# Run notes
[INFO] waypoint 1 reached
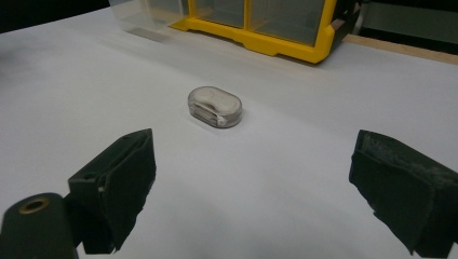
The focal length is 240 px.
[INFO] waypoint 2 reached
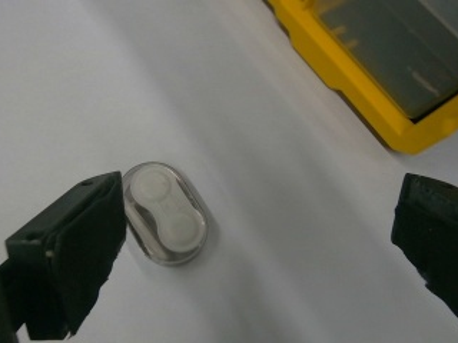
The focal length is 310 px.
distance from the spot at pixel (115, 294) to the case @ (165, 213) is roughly 54 mm
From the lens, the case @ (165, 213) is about 180 mm away.
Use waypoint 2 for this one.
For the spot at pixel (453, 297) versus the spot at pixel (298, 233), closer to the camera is the spot at pixel (453, 297).
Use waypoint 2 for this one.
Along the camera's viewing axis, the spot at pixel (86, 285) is 70 mm out.
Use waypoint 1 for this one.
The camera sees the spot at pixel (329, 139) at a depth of 232 mm.
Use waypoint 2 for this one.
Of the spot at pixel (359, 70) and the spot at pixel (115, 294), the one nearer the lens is the spot at pixel (115, 294).
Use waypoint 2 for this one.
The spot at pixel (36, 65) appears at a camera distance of 219 mm.
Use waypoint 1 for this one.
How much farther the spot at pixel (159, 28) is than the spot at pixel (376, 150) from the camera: 322 mm.
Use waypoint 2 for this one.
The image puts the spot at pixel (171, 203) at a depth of 182 mm.
